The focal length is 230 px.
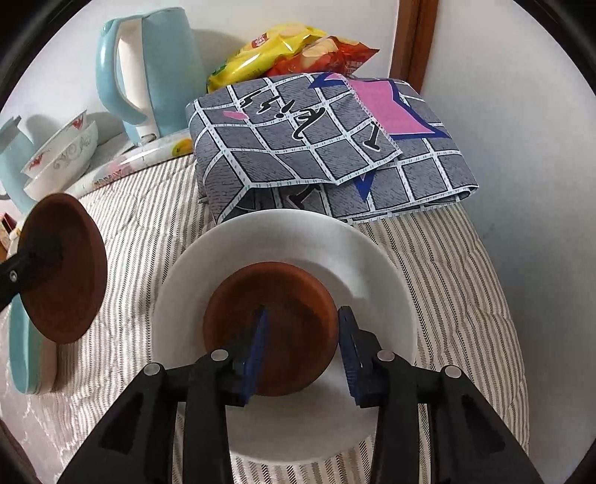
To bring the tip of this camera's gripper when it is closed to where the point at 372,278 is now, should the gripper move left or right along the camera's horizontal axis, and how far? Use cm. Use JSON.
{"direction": "right", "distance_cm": 3.4}

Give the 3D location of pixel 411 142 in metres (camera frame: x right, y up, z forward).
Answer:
(0.106, 0.108, 0.187)

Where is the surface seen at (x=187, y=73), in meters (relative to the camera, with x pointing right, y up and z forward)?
(-0.151, 0.236, 0.201)

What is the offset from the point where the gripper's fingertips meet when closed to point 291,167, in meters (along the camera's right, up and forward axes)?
(-0.010, 0.099, 0.030)

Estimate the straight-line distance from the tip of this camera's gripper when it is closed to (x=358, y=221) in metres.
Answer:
0.098

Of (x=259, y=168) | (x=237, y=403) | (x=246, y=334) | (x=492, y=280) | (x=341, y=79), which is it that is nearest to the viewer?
(x=237, y=403)

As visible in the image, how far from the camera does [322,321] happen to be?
0.108 meters

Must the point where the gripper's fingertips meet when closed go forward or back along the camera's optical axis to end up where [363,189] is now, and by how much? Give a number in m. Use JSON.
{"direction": "forward", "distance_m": 0.061}

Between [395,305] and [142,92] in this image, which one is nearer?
[395,305]

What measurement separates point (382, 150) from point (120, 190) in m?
0.312

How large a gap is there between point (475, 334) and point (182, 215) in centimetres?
28.0

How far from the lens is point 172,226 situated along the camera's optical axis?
0.617 ft

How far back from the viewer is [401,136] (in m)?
0.188

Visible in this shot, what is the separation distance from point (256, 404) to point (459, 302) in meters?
0.166

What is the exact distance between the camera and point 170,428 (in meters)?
0.049

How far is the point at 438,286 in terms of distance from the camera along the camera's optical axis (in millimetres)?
161

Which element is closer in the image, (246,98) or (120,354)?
(120,354)

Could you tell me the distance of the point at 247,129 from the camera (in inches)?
6.85

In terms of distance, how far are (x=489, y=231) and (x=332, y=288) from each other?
0.324 metres

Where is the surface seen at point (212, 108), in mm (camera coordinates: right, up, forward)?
(-89, 142, 179)

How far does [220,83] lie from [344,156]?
8.77 inches

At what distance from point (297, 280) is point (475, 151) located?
360mm

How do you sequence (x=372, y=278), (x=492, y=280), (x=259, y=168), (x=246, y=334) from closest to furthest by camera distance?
(x=246, y=334) < (x=372, y=278) < (x=259, y=168) < (x=492, y=280)

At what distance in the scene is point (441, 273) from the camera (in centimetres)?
16.7

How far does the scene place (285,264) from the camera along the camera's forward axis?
0.122 meters

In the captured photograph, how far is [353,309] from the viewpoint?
119 millimetres
